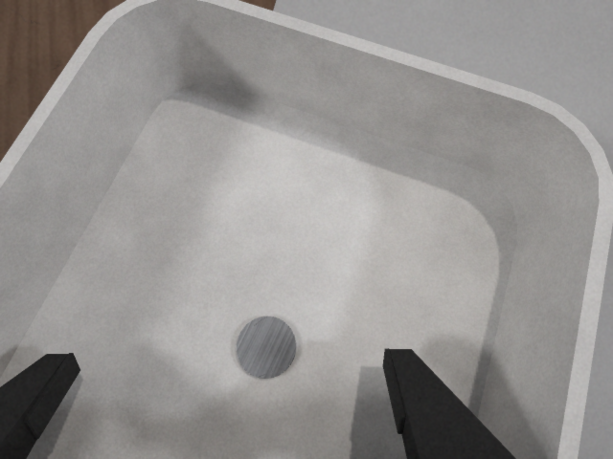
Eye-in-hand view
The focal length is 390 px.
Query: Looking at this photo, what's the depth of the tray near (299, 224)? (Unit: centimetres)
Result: 16.1
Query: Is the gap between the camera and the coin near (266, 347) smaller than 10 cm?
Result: no
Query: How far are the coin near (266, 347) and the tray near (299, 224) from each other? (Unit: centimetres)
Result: 5.0
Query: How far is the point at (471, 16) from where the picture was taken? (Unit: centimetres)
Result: 19.8
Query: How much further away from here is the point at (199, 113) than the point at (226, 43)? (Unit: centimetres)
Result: 2.3
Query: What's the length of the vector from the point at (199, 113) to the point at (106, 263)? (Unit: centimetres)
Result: 7.6
